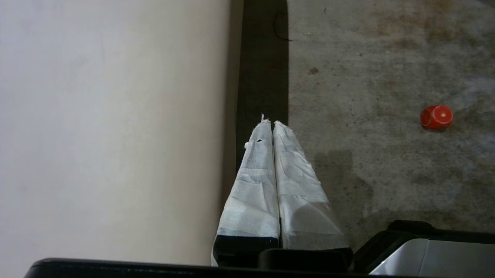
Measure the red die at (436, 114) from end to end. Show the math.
True size ≈ 6.1 cm
Endpoints: (436, 105), (436, 129)
Apparent size = 129 − 105 = 24 px
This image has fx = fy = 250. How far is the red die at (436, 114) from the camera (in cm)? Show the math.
Depth = focal length × true size / apparent size = 250 × 6.1 / 24 = 63.5 cm
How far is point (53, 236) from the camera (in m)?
0.202
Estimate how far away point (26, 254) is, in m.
0.200
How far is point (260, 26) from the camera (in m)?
0.715
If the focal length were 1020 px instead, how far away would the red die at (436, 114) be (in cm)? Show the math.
Depth = focal length × true size / apparent size = 1020 × 6.1 / 24 = 259.2 cm
